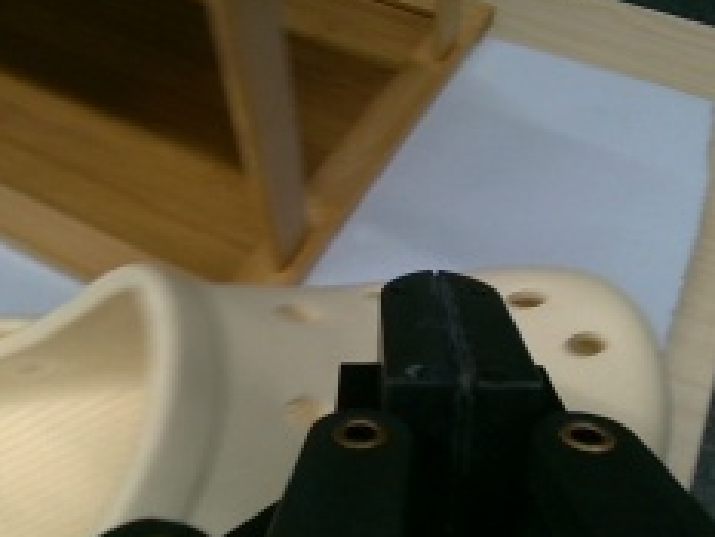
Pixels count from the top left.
(1) Length of the straight line joining the surface at (609, 219) and the surface at (185, 124) (cm)? Digits only.
Solution: 18.5
(2) Which sits further from the lens, the surface at (388, 477) or the surface at (489, 259)?
Solution: surface at (489, 259)
(3) For this image, determine the depth of the surface at (231, 234). Use cm. Digits only.
Solution: 26.0
